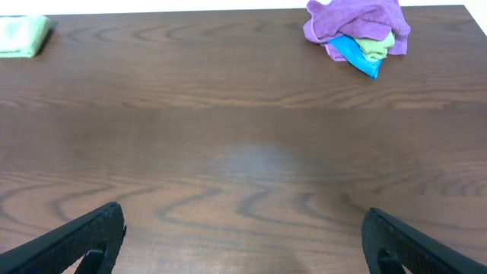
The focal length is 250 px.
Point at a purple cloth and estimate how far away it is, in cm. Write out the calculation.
Pixel: (358, 18)
Edge pixels: (304, 30), (409, 30)
Size in the image = 409 − 304 = 105 px
Physical size ≈ 22.1 cm
Depth = focal length × physical size / size in the image = 250 × 22.1 / 105 = 52.6 cm
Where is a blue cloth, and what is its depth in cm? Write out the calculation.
Pixel: (344, 42)
Edge pixels: (334, 38), (378, 70)
Size in the image = √((378 − 334)² + (70 − 38)²) = 54 px
Physical size ≈ 12.1 cm
Depth = focal length × physical size / size in the image = 250 × 12.1 / 54 = 56.0 cm
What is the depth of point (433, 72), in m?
0.536
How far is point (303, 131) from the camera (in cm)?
48.0
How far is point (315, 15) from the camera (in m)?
0.590
